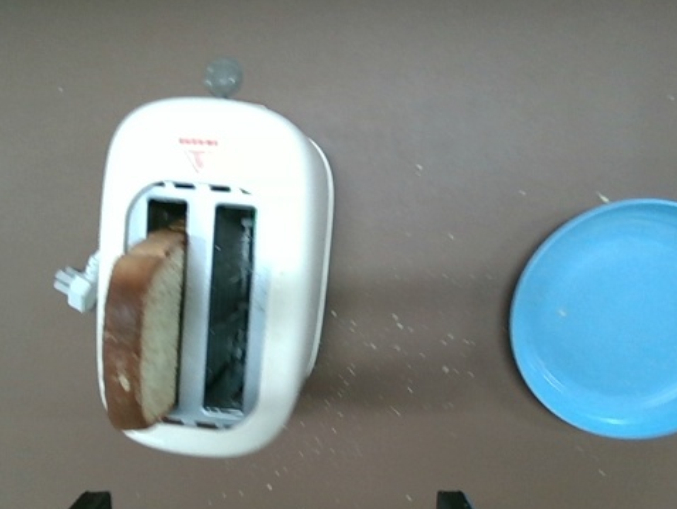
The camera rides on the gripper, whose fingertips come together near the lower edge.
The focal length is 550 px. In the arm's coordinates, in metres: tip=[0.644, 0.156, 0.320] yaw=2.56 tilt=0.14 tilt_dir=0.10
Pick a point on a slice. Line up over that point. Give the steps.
Slice: at (143, 306)
Where the gripper would land: (338, 301)
Error right in the image ≈ -0.082 m
Error up in the image ≈ 0.039 m
Image right, in the arm's axes = (cos(yaw), sin(yaw)) = (cos(2.56), sin(2.56)) = (-0.836, 0.549)
Image up, in the arm's axes = (-sin(yaw), cos(yaw)) = (-0.549, -0.836)
Move = error right * image right + error up * image up = -0.082 * (-0.836, 0.549) + 0.039 * (-0.549, -0.836) = (0.047, -0.078) m
Goal = tip + move = (0.644, 0.156) + (0.047, -0.078) = (0.691, 0.078) m
Length of the move = sqrt(0.047^2 + (-0.078)^2) = 0.091 m
Lined up already (within 0.02 m)? 0.091 >= 0.02, so no
